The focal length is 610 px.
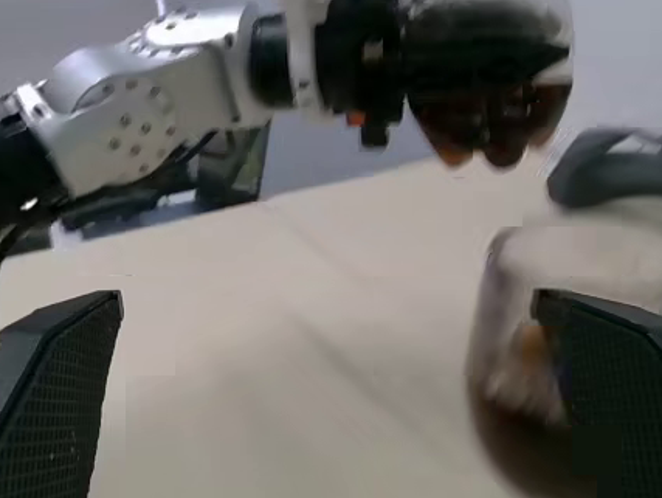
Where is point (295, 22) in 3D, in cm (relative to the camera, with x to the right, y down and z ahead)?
(-1.6, -10.1, 27.5)

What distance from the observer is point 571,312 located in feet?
0.32

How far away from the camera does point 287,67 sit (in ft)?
0.98

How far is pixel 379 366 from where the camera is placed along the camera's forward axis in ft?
1.42

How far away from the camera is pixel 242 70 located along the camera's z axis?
12.00 inches

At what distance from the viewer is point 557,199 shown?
0.68 meters

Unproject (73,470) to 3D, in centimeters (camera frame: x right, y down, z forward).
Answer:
(-3.2, 2.8, 7.4)

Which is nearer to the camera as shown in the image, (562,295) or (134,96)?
(562,295)

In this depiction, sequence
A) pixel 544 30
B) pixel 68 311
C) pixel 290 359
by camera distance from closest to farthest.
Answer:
1. pixel 68 311
2. pixel 544 30
3. pixel 290 359

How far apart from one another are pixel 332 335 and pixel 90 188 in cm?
23.2

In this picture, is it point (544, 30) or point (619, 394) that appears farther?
point (544, 30)

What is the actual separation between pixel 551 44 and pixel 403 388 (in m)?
0.23

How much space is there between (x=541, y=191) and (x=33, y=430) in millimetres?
708

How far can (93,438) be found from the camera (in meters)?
0.08

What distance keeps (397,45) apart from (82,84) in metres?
0.14

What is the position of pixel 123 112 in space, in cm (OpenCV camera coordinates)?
(-9.7, -6.4, 28.3)

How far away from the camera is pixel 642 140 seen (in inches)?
24.55

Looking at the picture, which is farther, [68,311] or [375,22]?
[375,22]

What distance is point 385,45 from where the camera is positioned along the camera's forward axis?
0.919 feet

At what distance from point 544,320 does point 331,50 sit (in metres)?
0.21

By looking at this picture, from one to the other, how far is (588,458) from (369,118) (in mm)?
232

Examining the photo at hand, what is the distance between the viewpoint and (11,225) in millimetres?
285

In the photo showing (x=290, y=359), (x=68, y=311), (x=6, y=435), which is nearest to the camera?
(x=6, y=435)
